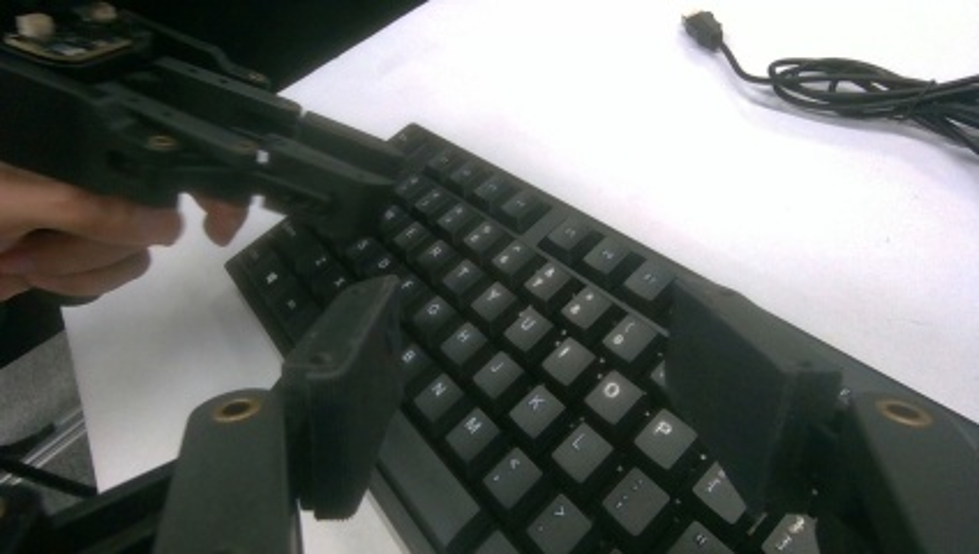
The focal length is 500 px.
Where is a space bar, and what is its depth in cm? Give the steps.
Location: (444, 508)
Edge pixels: (404, 503), (448, 469)
Span in pixels = sqrt((448 - 404)**2 + (503 - 469)**2) = 56 px
Physical span ~ 1.7 cm
Depth = focal length * physical span / span in pixels = 500 * 1.7 / 56 = 15.2 cm
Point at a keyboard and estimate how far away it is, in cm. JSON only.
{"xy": [546, 458], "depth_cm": 14.9}
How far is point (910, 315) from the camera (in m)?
0.166
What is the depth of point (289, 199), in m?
0.165
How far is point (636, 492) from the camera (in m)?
0.133
